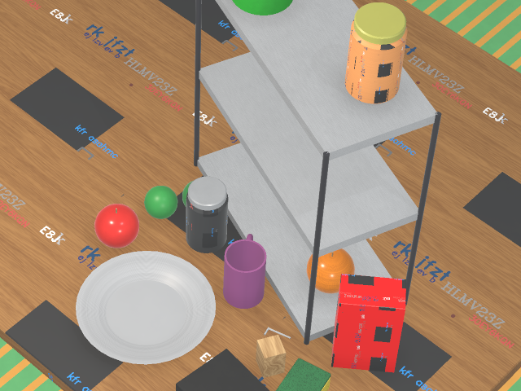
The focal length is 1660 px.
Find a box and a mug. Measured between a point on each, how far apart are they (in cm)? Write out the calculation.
Box: at (368, 322), depth ≈ 254.4 cm
Mug: at (244, 273), depth ≈ 263.7 cm
Difference across the image ≈ 20.3 cm
Depth difference = 263.7 − 254.4 = 9.3 cm
Straight-line distance = √(difference across the image² + depth difference²) = √(20.3² + 9.3²) = 22.3 cm
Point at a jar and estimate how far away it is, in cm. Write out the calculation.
Position in the image: (376, 53)
Opposite edges: (348, 49), (403, 56)
Span in pixels = √((403 − 348)² + (56 − 49)²) = 55 px
True span ≈ 7.7 cm
Depth = focal length × true span ÷ span in pixels = 1660 × 7.7 ÷ 55 = 232.4 cm
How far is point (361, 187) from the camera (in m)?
2.57
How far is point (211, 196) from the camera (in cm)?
269.3
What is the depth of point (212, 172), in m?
2.87
